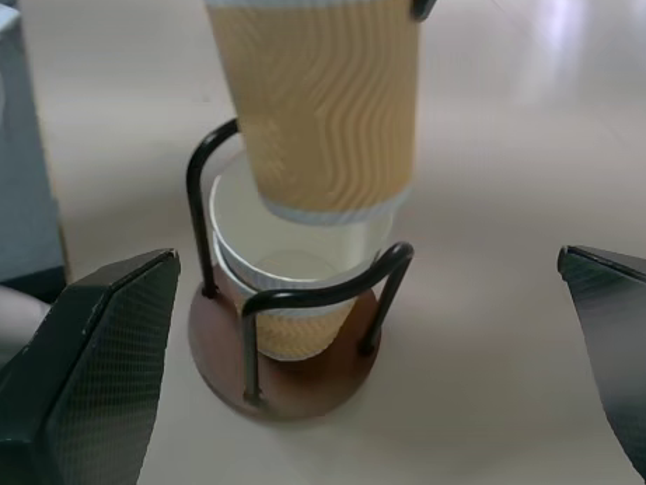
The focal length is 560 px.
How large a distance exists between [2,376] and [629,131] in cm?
47.4

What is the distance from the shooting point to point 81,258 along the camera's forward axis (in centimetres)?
32.2

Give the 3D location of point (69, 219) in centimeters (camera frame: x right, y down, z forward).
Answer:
(-15.5, -1.4, 33.5)

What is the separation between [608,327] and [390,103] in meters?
0.101

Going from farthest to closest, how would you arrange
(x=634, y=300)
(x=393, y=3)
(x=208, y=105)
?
(x=208, y=105) > (x=393, y=3) > (x=634, y=300)

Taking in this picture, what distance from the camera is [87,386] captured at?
6.6 cm

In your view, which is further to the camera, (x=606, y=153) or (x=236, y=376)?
(x=606, y=153)

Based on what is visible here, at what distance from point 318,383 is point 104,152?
20.9cm

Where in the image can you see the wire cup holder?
(251, 358)

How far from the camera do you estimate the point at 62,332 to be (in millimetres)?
68

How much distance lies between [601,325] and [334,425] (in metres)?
0.217

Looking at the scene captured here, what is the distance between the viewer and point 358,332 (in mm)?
309

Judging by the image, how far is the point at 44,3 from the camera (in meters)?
0.439

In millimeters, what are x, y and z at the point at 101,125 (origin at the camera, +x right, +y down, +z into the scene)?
(-154, -81, 377)

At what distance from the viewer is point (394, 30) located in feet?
0.502

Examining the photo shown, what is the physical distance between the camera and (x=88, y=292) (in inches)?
2.98

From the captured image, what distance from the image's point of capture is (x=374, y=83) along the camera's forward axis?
16.1cm

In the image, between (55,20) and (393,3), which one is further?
(55,20)
